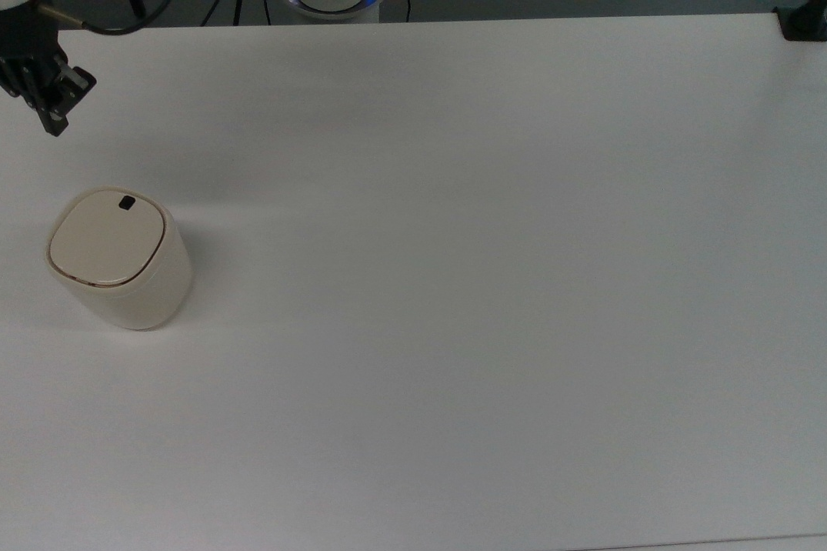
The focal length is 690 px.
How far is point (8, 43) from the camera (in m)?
0.58
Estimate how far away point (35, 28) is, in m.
0.58
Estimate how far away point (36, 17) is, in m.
0.58
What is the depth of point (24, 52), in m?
0.59
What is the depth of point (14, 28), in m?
0.57
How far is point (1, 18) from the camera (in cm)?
55.8
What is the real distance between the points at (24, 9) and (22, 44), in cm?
3.0
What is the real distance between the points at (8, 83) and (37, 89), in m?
0.05
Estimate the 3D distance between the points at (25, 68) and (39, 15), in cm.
6.3
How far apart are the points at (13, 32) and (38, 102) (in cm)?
11.0
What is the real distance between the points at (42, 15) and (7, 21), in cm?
3.1
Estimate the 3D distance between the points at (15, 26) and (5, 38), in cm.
1.4
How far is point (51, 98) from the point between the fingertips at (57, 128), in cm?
5.2
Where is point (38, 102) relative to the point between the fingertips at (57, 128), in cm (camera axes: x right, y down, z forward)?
0.5, -1.4, -5.0
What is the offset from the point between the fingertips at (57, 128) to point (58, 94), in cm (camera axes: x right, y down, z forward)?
2.2, -2.4, -4.3
